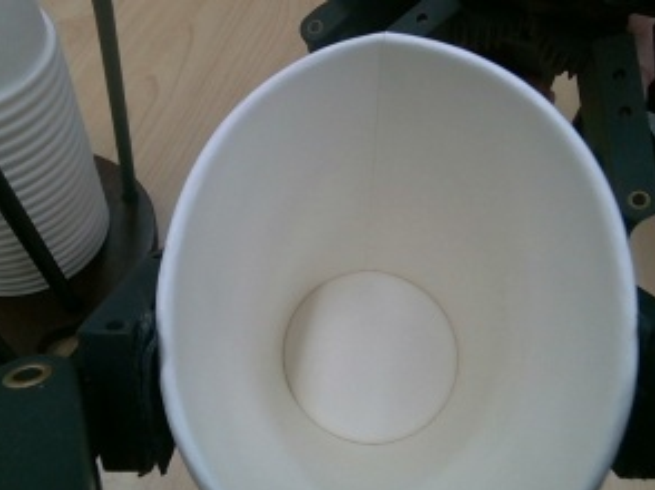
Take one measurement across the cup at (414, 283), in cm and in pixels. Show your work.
Actual size ≈ 6.8 cm
Endpoints: (159, 283), (631, 283)
Size in pixels = 631 − 159 = 472 px
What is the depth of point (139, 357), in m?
0.068
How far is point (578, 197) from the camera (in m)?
0.072
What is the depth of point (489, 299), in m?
0.097
